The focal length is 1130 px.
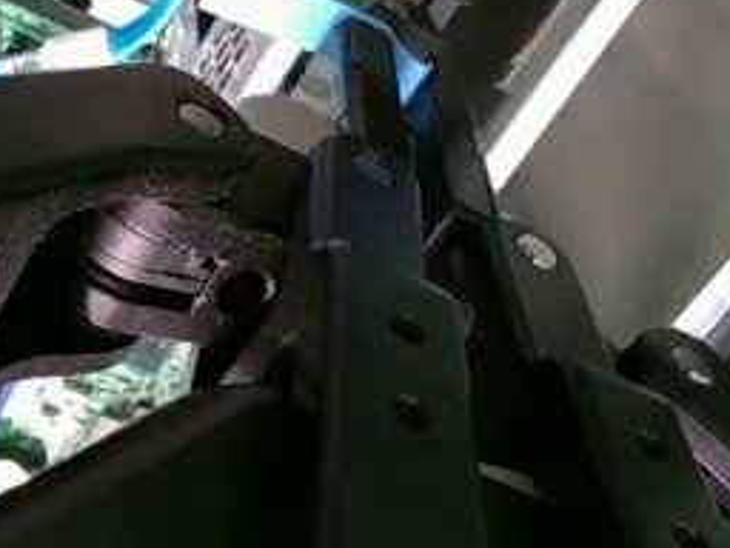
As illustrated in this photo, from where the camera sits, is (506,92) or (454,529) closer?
(454,529)

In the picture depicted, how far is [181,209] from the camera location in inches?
4.24

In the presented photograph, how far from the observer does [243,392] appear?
9.1 centimetres

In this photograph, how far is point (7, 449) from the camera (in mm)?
382

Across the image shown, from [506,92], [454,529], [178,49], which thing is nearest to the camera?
[454,529]

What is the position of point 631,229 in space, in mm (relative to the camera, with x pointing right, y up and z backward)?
(57, 10, -247)

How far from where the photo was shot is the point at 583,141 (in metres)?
0.279

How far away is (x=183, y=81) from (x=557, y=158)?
183 mm

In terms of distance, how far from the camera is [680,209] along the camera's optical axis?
0.234 m

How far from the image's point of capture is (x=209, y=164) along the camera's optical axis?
0.108 meters

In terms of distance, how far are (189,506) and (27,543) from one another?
1.2 cm

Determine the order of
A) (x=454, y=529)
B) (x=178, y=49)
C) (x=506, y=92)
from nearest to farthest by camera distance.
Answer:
1. (x=454, y=529)
2. (x=506, y=92)
3. (x=178, y=49)

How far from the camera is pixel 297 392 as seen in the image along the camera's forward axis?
0.092 metres

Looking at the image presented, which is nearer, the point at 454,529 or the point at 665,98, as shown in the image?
the point at 454,529

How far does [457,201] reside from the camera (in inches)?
5.20

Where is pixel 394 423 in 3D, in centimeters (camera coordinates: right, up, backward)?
(0.2, -1.1, -8.4)

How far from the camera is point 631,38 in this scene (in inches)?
10.83

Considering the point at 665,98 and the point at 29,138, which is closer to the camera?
the point at 29,138

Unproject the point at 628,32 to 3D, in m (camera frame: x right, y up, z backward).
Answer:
(0.065, 0.060, -0.278)

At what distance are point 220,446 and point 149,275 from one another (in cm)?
3.0

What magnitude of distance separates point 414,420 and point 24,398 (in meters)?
0.308

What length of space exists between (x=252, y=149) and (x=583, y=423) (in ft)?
0.141

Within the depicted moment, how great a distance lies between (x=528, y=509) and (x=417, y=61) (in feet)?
0.261
